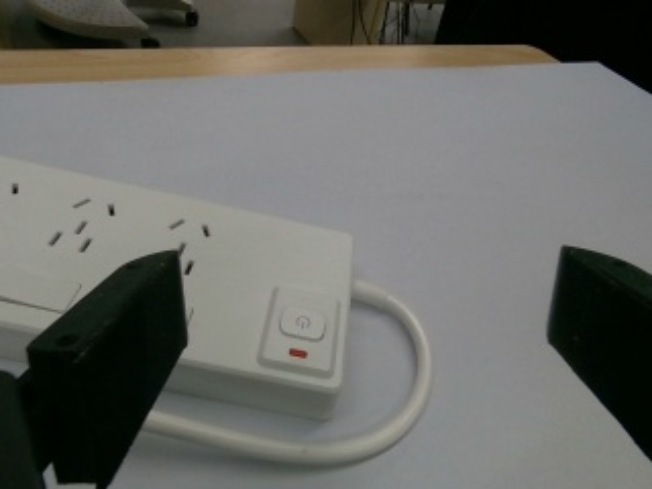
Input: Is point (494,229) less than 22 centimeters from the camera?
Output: No
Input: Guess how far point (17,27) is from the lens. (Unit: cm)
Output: The camera is 165.6 centimeters from point (17,27).
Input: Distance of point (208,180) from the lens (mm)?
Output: About 268 millimeters from the camera.
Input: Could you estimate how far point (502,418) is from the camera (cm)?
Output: I'd say 19.5 centimeters.
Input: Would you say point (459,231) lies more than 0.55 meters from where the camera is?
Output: No
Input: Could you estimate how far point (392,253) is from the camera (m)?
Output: Its depth is about 0.255 meters.
